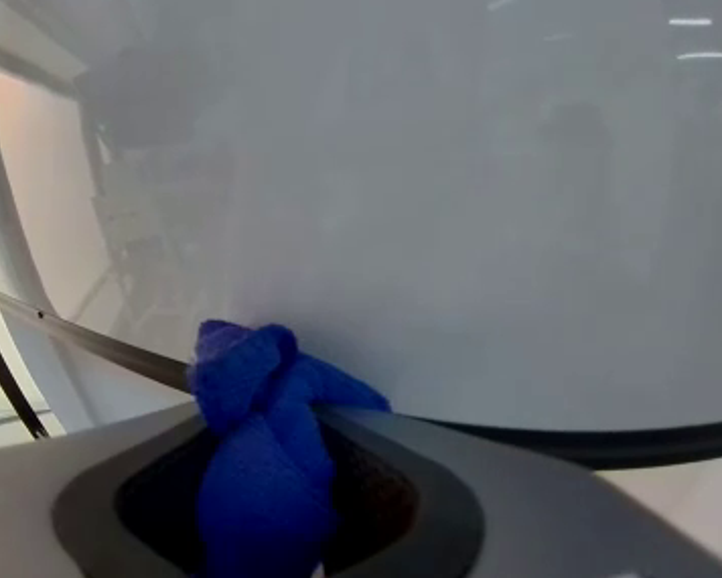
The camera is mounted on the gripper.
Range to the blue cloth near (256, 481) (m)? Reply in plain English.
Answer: The blue cloth near (256, 481) sits 0.074 m from the camera.
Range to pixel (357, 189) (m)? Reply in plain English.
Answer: Pixel (357, 189) sits 0.085 m from the camera.
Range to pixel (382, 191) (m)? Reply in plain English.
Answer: Pixel (382, 191) sits 0.084 m from the camera.
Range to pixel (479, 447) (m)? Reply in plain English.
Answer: Pixel (479, 447) sits 0.081 m from the camera.
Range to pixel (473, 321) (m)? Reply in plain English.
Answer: Pixel (473, 321) sits 0.095 m from the camera.
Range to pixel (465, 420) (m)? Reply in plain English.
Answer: Pixel (465, 420) sits 0.126 m from the camera.
